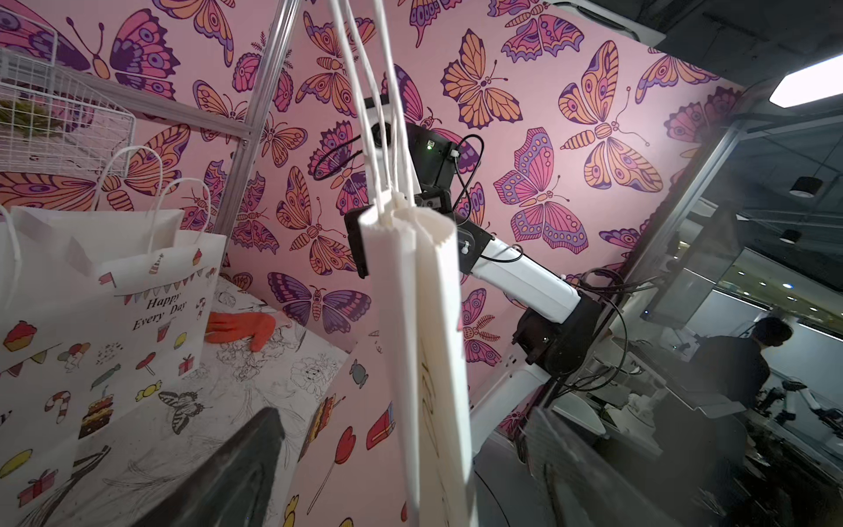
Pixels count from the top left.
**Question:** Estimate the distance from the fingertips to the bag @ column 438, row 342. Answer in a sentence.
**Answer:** From the fingertips, the distance to the bag @ column 438, row 342 comes to 47 mm.

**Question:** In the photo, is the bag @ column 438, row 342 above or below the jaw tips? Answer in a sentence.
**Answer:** The bag @ column 438, row 342 appears above the jaw tips in the photo.

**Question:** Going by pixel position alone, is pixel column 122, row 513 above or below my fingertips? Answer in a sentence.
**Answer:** In the 2D image, pixel column 122, row 513 is below the fingertips.

